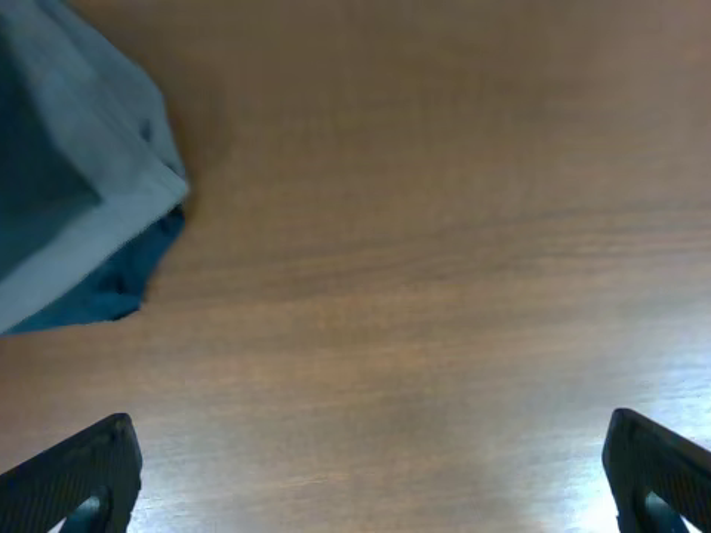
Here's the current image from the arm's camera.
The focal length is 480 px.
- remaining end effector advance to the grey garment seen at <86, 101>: 30 cm
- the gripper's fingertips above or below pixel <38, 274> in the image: below
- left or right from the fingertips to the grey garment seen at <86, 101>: left
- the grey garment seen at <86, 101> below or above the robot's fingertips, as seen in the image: above
